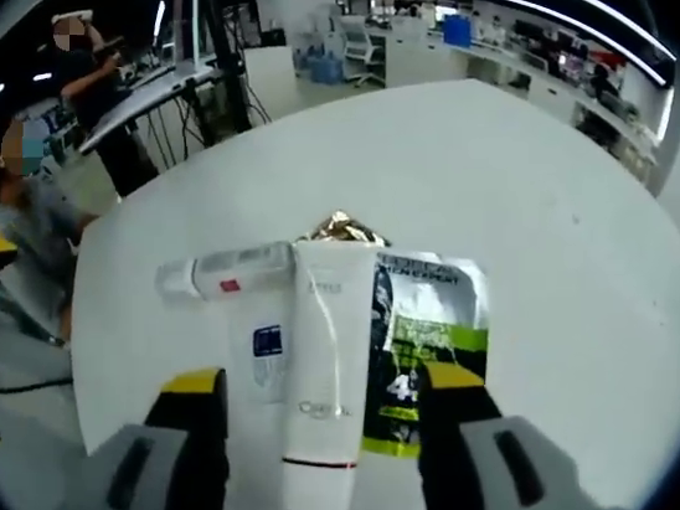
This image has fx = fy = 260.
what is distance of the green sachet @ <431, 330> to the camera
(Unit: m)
0.171

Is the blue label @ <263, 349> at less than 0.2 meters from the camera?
yes

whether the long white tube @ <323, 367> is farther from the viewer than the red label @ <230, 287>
no

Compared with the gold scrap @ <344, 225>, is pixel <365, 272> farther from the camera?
no

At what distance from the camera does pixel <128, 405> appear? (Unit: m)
0.134

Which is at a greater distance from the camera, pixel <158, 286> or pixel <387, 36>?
pixel <387, 36>

